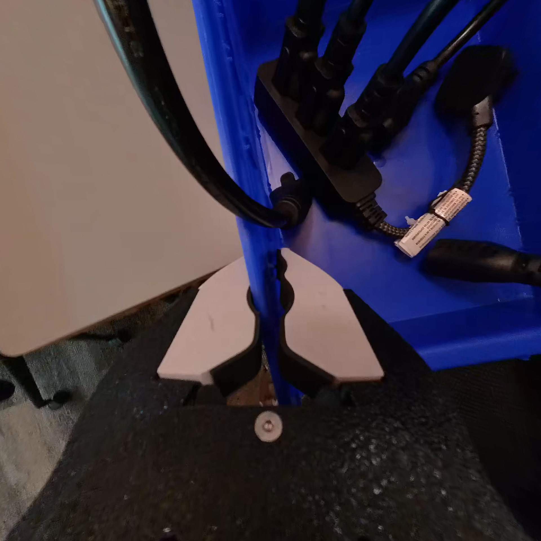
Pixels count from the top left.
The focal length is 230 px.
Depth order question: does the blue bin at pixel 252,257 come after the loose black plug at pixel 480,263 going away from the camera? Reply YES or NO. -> NO
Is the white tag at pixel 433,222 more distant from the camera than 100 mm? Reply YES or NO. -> YES
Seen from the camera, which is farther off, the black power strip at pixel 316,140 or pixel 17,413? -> pixel 17,413
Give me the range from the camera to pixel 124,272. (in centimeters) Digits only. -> 20.3
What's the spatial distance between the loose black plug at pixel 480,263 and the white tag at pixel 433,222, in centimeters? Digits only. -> 3.8
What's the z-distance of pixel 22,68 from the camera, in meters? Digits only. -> 0.207
